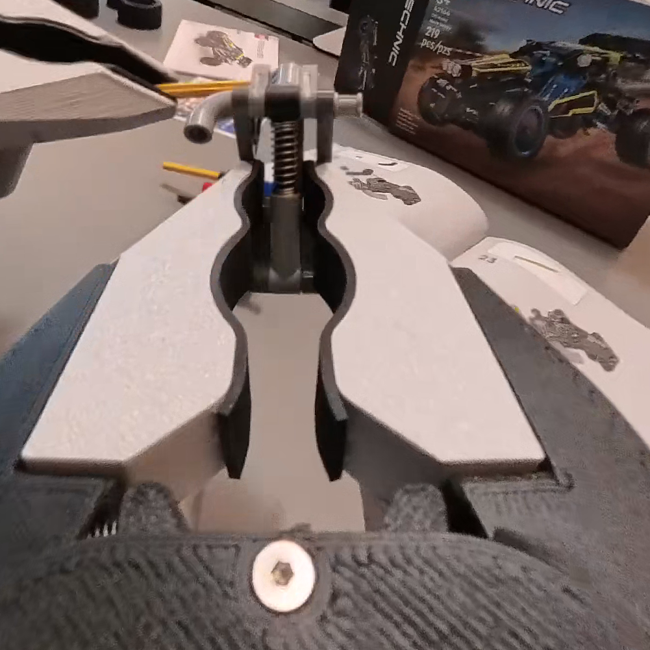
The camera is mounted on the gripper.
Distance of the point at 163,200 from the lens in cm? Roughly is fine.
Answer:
29 cm.
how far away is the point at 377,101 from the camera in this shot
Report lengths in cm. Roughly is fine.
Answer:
41 cm.
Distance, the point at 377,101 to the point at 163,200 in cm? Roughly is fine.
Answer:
21 cm.
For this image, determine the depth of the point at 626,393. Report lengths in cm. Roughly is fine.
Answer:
27 cm.
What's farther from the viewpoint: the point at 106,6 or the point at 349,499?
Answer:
The point at 106,6.
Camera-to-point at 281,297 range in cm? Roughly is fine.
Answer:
26 cm.
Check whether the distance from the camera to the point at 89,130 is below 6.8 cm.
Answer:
No.
